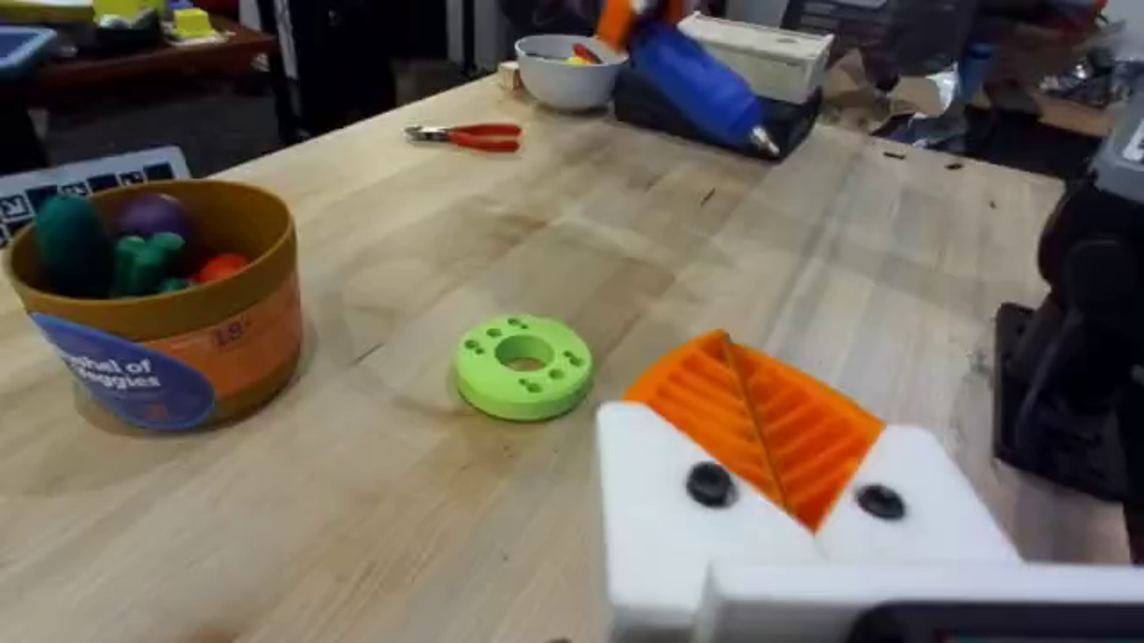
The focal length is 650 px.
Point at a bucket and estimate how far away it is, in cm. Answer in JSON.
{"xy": [181, 356], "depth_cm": 33.5}
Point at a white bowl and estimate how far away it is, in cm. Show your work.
Location: (569, 86)
Opposite edges: (521, 72), (617, 72)
Size in pixels = 617 - 521 = 96 px
True size ≈ 12.4 cm
Depth = focal length * true size / size in pixels = 650 * 12.4 / 96 = 84.0 cm
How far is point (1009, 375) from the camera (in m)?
0.458
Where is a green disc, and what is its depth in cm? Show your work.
Location: (522, 363)
Opposite edges: (456, 367), (590, 367)
Size in pixels = 590 - 456 = 134 px
True size ≈ 8.4 cm
Depth = focal length * true size / size in pixels = 650 * 8.4 / 134 = 40.7 cm
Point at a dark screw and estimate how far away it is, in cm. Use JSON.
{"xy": [721, 497], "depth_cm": 11.0}
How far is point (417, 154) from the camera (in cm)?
72.6
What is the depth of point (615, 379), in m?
0.438
